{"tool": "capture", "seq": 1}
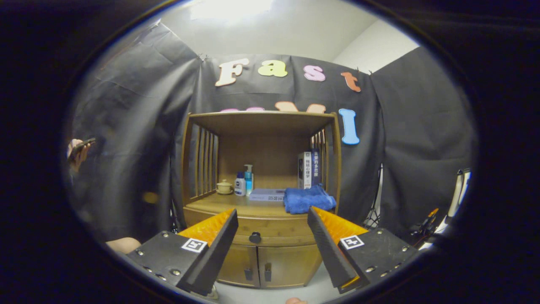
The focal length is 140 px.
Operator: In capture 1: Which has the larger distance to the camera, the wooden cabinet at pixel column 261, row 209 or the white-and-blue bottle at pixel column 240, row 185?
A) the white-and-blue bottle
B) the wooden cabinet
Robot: A)
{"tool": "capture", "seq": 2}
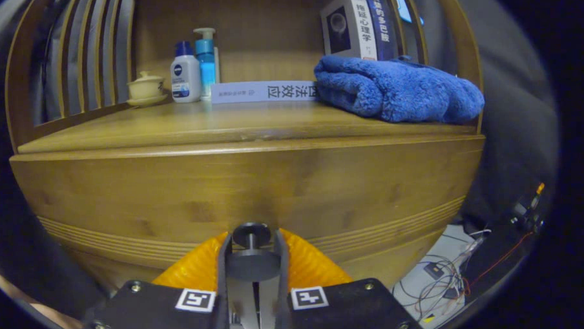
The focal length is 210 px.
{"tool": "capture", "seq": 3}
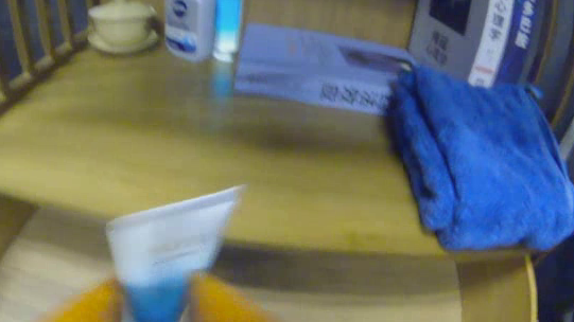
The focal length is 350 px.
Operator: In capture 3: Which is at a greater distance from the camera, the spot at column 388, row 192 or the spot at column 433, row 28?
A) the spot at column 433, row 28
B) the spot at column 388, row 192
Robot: A)
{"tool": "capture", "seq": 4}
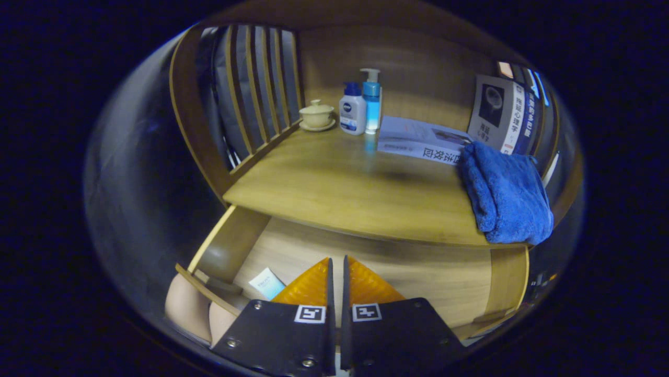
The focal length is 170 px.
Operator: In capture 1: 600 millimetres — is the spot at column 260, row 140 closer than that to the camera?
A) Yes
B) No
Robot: B)
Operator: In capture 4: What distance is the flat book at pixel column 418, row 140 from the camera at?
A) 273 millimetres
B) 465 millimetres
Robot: A)
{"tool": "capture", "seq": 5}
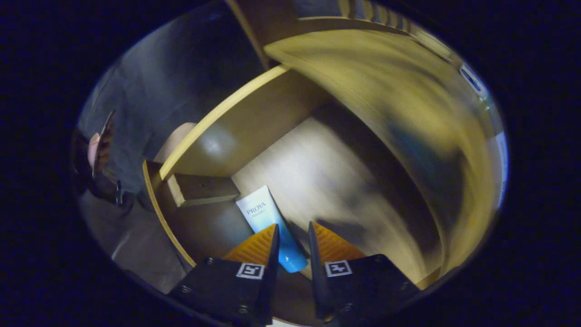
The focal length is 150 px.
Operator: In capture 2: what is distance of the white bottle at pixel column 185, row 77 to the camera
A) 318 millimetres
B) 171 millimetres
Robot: A)
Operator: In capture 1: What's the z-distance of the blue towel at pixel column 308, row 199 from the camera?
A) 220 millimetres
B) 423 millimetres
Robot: B)
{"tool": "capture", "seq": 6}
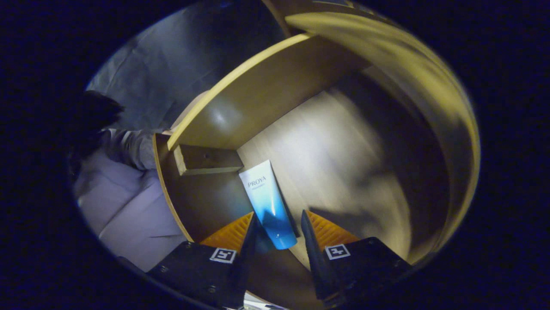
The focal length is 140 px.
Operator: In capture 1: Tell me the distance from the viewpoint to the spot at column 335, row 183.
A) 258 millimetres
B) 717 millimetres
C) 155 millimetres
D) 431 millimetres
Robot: D)
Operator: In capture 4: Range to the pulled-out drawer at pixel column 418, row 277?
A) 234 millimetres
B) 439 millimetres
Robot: A)
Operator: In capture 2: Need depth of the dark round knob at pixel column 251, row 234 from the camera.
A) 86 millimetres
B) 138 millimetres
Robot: B)
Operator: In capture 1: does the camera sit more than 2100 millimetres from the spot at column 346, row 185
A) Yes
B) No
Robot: B)
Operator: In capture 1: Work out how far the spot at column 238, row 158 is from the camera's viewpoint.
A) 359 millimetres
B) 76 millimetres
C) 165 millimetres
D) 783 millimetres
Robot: D)
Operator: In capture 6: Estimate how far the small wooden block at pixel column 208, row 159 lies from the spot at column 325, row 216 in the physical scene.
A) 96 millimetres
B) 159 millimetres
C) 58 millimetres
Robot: B)
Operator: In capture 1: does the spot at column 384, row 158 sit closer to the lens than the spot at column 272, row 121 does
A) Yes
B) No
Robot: B)
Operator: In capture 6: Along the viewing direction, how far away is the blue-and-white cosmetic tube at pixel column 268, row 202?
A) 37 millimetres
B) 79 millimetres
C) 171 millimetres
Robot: C)
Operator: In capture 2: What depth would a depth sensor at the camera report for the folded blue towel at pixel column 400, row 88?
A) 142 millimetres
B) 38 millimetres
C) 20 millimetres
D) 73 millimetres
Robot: A)
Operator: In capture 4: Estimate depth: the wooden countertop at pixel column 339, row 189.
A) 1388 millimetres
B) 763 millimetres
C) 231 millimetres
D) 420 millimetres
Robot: C)
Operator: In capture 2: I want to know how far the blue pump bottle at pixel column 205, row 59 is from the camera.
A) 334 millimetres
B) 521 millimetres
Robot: A)
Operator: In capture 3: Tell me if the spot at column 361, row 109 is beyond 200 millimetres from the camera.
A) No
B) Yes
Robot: B)
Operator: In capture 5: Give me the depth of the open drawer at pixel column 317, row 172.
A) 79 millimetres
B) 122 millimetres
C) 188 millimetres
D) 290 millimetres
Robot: C)
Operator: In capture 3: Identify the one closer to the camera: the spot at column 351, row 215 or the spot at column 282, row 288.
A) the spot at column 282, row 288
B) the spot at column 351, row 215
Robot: B)
